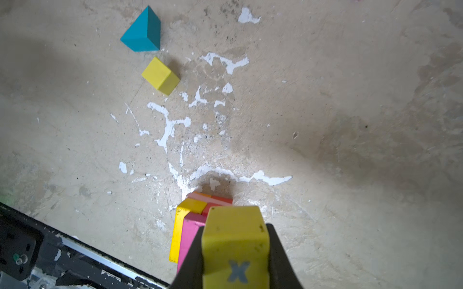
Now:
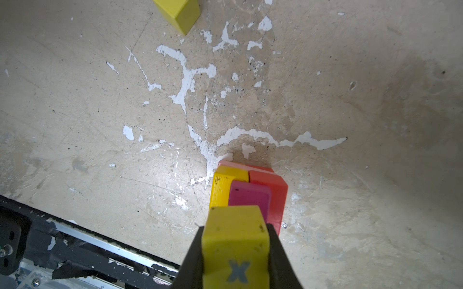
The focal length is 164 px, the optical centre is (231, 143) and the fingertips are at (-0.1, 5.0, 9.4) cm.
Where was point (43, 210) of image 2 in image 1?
[54, 227]
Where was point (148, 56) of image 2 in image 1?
[141, 110]
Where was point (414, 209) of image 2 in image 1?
[351, 238]
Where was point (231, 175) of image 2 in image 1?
[188, 208]
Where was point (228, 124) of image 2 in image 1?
[199, 163]
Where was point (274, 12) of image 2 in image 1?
[234, 79]
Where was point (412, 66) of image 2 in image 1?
[341, 121]
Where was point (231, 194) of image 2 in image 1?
[183, 224]
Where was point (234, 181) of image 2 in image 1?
[189, 213]
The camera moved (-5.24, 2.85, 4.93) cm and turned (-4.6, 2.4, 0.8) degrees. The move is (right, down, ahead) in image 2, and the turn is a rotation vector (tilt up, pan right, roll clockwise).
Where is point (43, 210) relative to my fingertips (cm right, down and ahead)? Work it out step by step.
In image 1: (54, 227)
Lens distortion: small
Without the rotation = (54, 227) rotated by (4.6, -2.4, -0.8) degrees = (47, 217)
Shift in y = 217 - 210 = 7 px, too small to triangulate
Estimated depth: about 20.7 cm
Right of the camera: about -23.9 cm
Down from the camera: about 7.9 cm
From the fingertips = (right, down, depth) - fingertips = (-23.9, 7.9, 20.7) - (-0.1, 5.0, 9.4) = (-23.8, 2.9, 11.3) cm
Is that point where the fingertips would close? no
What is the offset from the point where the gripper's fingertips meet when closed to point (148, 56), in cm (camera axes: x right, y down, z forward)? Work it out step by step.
In image 1: (141, 110)
Lens distortion: small
Without the rotation = (141, 110) rotated by (4.6, -2.4, -0.8) degrees = (129, 96)
Shift in y = 96 - 56 = 40 px
Pixels from centre = 96 - 143 = -47 px
Depth = (focal length * move down - pixels from centre * move ahead) / shift = (164 * 2.85 - (-47) * 4.93) / 40 = (467.4 - (-231.71)) / 40 = 699.11 / 40 = 17.5 cm
Right of the camera: about -8.8 cm
Down from the camera: about -8.8 cm
From the fingertips = (right, down, depth) - fingertips = (-8.8, -8.8, 17.5) - (-0.1, 5.0, 9.4) = (-8.7, -13.8, 8.1) cm
Is that point where the fingertips would close? no
